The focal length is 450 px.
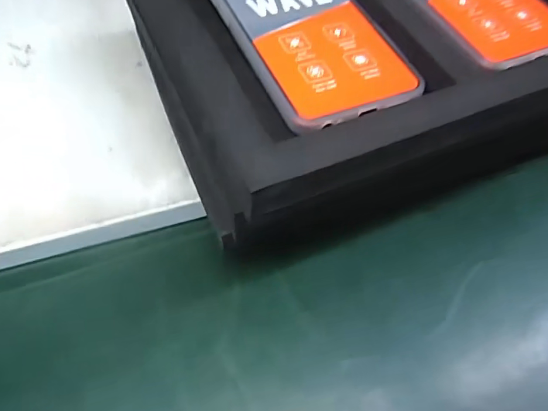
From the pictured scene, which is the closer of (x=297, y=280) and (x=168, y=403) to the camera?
(x=168, y=403)

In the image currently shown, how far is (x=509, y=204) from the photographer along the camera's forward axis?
1.062 ft

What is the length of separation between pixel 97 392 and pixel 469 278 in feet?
0.772

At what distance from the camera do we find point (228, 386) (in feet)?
0.819

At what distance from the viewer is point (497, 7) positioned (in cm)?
27.5

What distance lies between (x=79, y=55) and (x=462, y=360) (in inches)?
13.93

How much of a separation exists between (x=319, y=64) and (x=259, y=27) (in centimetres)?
4.2

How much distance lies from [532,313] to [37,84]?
382mm

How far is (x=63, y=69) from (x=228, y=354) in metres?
0.253

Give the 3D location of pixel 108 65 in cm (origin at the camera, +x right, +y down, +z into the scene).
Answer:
(-13.0, -10.9, 35.7)

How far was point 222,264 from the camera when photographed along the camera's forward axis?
279 millimetres

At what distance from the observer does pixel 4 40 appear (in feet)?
1.208

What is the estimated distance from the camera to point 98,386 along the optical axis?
0.253 m

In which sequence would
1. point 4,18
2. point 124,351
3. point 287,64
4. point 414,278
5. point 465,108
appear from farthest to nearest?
point 4,18, point 414,278, point 124,351, point 287,64, point 465,108

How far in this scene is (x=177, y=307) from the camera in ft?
0.888

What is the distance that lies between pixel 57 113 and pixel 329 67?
0.683 ft

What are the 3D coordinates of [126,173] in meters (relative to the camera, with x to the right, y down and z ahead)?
(-0.098, -0.021, 0.302)

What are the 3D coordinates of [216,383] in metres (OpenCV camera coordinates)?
(-0.032, 0.099, 0.251)

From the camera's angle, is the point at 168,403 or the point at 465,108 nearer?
the point at 465,108

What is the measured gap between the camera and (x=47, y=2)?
397 mm

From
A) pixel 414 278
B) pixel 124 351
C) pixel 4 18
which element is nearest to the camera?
pixel 124 351

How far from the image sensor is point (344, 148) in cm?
19.7
